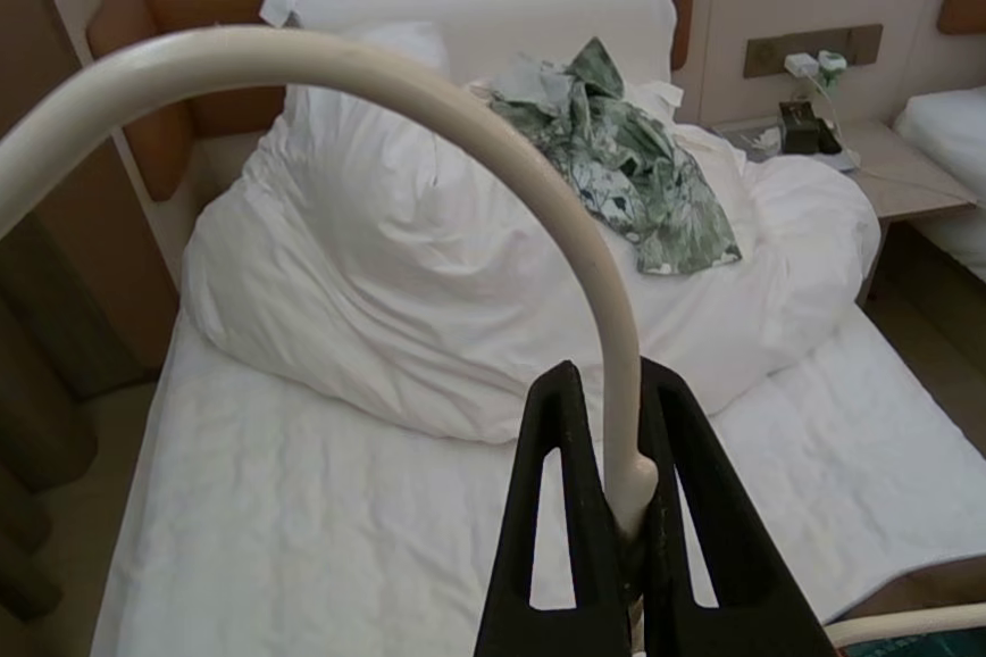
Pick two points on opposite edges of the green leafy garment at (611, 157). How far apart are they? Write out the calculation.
Physical size ≈ 37.9 cm
Endpoints: (532, 58), (701, 269)
Size in pixels = √((701 - 532)² + (269 - 58)²) = 270 px
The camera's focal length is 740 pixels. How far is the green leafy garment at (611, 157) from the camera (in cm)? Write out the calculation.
Depth = focal length · physical size / size in pixels = 740 · 37.9 / 270 = 103.9 cm
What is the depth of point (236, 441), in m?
1.10
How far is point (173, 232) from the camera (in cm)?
137.7
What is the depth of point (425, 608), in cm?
89.3
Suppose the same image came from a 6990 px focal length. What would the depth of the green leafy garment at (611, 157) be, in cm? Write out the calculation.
Depth = focal length · physical size / size in pixels = 6990 · 37.9 / 270 = 981.2 cm
